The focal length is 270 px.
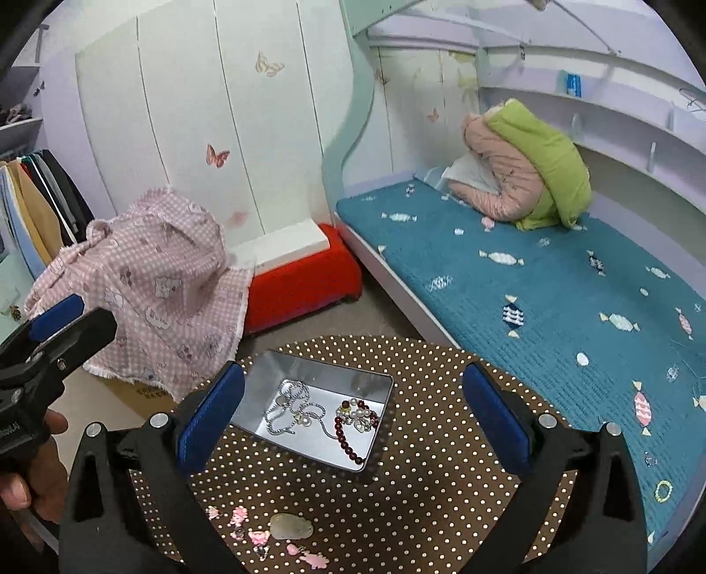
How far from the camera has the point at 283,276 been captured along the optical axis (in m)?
1.20

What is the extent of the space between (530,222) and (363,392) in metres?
1.12

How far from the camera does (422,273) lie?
2.911 ft

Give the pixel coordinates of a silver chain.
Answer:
(287,411)

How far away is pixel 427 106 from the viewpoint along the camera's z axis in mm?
1300

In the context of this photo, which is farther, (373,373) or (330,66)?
(330,66)

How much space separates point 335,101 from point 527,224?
42.94 inches

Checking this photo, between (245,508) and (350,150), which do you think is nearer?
(245,508)

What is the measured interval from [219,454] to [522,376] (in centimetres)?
62.7

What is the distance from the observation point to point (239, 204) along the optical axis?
1.27 metres

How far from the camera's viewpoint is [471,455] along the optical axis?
0.21 meters

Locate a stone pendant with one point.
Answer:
(291, 526)

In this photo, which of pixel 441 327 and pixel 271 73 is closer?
pixel 441 327

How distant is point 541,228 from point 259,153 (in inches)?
54.00

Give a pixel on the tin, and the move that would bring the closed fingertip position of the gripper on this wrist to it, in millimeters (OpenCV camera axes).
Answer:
[309, 380], offset (-50, 69, 166)

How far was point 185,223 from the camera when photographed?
0.91 meters

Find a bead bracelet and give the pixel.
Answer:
[340, 435]

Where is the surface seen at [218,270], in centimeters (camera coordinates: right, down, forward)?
(-58.9, -7.8, 109.4)

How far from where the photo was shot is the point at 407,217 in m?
1.21

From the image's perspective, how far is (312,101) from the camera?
3.631ft

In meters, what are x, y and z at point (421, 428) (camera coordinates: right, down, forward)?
(0.071, 0.146, 0.250)

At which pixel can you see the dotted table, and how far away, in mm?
(441, 486), 197 mm
